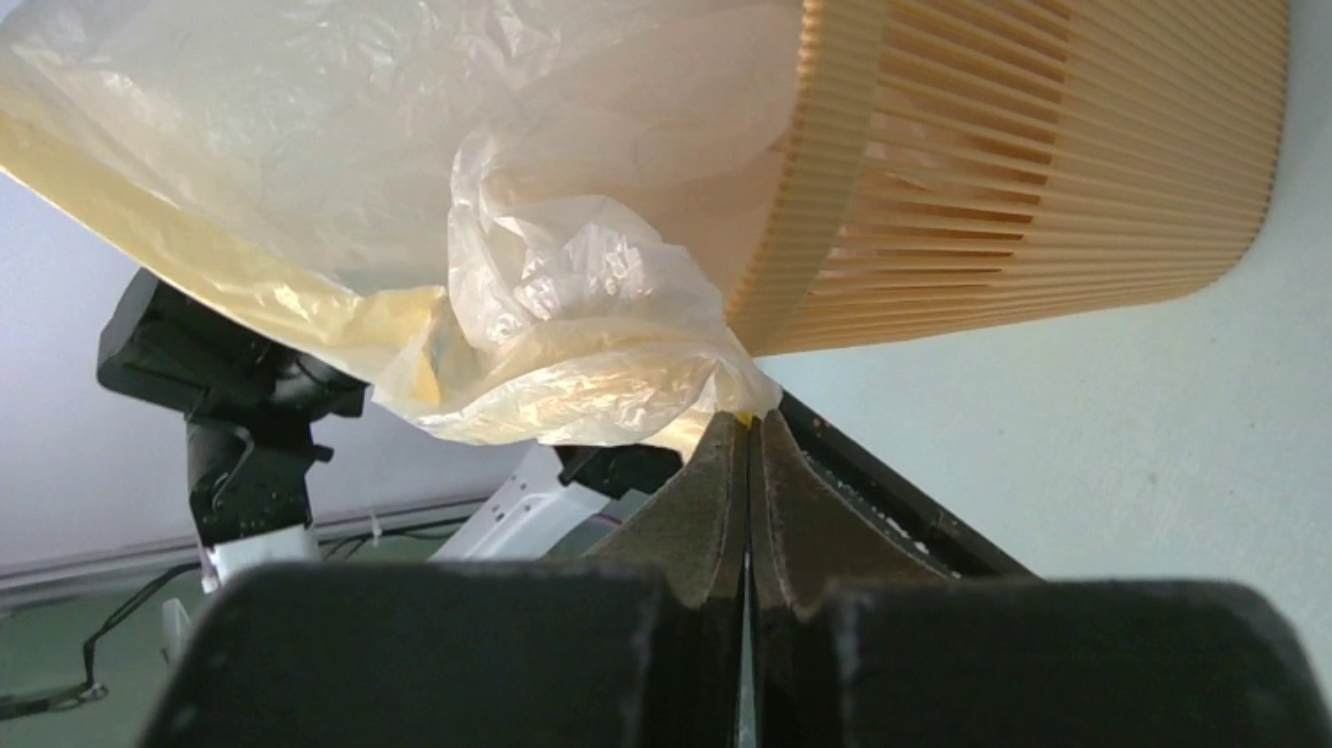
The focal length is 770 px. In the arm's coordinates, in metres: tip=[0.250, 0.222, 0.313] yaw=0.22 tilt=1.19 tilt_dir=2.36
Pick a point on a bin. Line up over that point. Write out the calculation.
Bin: at (1044, 135)
Where the gripper would land: (1301, 370)
Offset right in the picture: about 0.003 m
Offset up in the picture: about 0.070 m
Picture right, in the arm's axes = (cos(yaw), sin(yaw)) = (cos(0.22), sin(0.22)) = (0.976, 0.218)
Picture up, in the arm's axes = (-sin(yaw), cos(yaw)) = (-0.218, 0.976)
Move = offset right * picture right + offset up * picture up = 0.003 * (0.976, 0.218) + 0.070 * (-0.218, 0.976) = (-0.012, 0.069) m
Target = tip + move = (0.250, 0.222) + (-0.012, 0.069) = (0.238, 0.291) m
Length of the move = sqrt((-0.012)^2 + 0.069^2) = 0.070 m
Lined up before moving (within 0.02 m)? 0.070 >= 0.02, so no
